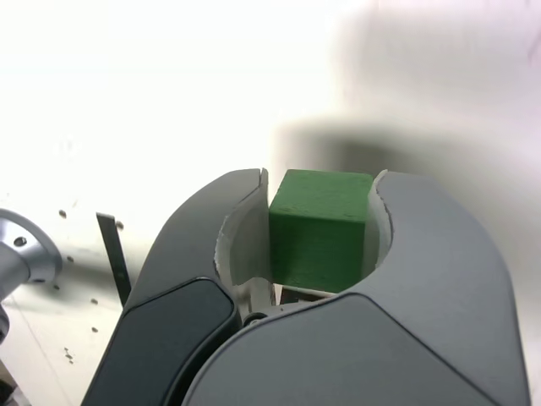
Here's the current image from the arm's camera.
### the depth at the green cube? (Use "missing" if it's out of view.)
119 mm

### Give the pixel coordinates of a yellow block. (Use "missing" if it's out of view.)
missing

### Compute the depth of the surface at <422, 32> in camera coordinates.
184 mm

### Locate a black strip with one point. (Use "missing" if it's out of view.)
<114, 258>

